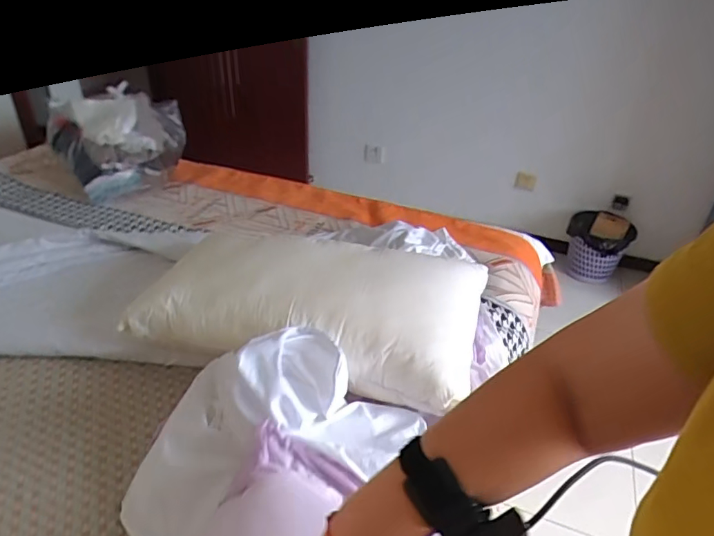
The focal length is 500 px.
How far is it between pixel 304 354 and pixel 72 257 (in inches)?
27.42

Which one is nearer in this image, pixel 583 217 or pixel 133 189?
pixel 133 189

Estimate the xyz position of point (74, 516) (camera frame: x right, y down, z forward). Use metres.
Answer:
(-0.423, 0.371, 0.746)

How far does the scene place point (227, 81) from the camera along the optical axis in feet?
5.82

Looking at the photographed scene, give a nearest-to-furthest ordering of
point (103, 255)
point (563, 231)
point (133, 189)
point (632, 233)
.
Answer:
point (103, 255), point (133, 189), point (632, 233), point (563, 231)

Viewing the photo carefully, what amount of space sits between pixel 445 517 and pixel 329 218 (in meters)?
1.09

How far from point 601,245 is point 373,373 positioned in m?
1.65

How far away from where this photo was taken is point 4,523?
728mm

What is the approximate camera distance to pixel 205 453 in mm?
757

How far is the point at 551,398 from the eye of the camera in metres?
0.35

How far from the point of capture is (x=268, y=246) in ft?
3.39

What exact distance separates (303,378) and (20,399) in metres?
0.53

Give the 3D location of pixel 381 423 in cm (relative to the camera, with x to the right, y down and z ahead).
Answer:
(3.9, 25.0, 80.1)

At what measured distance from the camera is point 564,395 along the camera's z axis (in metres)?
0.35

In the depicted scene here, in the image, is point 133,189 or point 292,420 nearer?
point 292,420

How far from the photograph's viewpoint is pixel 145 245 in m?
1.19

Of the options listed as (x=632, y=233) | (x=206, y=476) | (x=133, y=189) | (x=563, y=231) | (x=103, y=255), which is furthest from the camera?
(x=563, y=231)

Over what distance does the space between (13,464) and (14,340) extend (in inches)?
10.14

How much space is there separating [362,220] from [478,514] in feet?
3.63

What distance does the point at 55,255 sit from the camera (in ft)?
3.77

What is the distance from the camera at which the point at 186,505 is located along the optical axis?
0.73 metres

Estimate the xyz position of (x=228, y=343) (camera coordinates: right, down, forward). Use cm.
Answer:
(-22.9, 13.5, 89.3)
